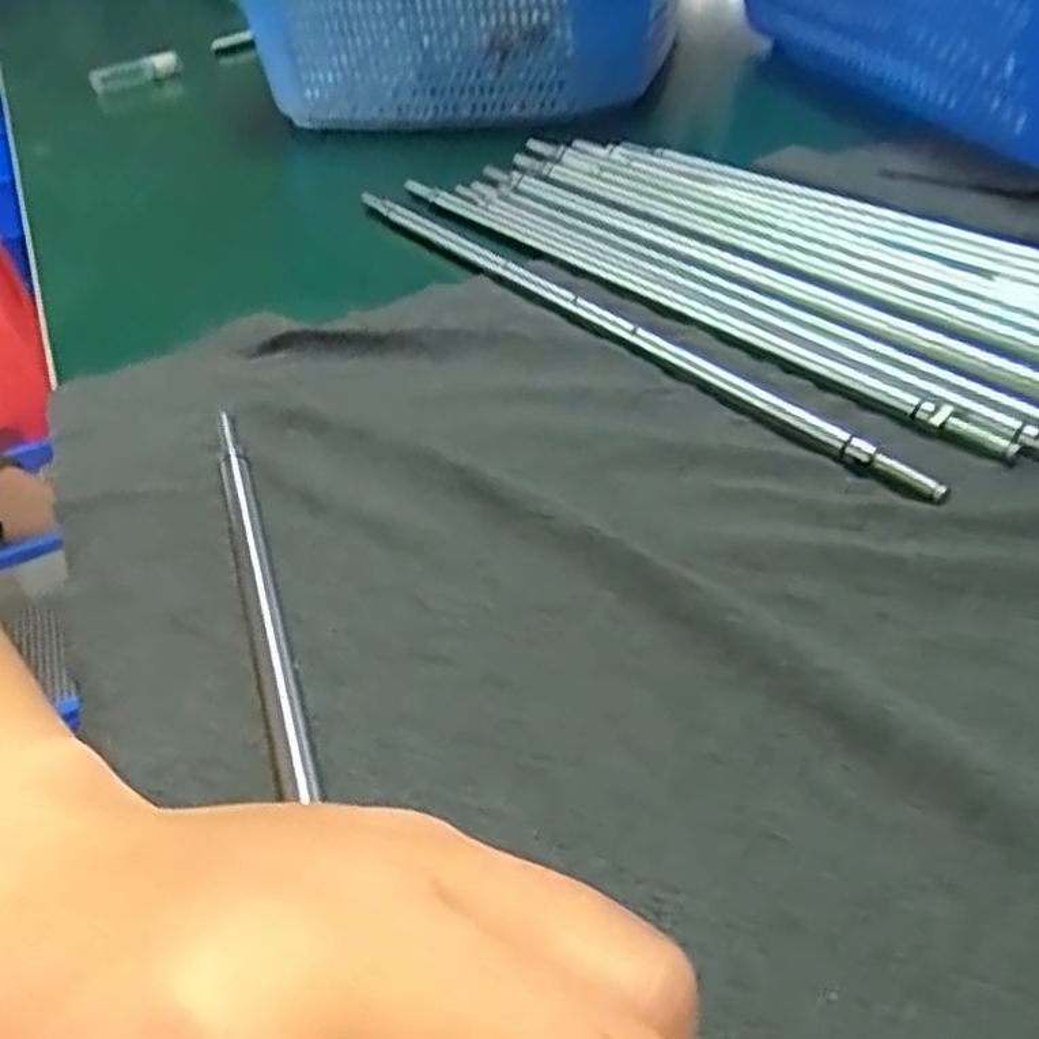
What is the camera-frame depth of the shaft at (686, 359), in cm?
31.4
